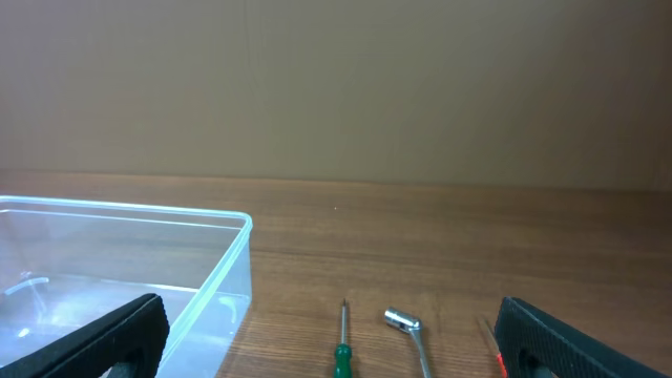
Query: The metal socket wrench at (400, 320) — how much sideways and how much up or down to line up? I need it in millimeters.
Result: 63 millimetres right / 176 millimetres down
Query: The green screwdriver at (343, 352) — how much sideways and how much up or down to line up? I need it in millimeters.
Result: 8 millimetres right / 177 millimetres down
Query: What's the distance from the claw tips to the container at (91, 253)? I need it in millimeters.
Result: roughly 390 millimetres
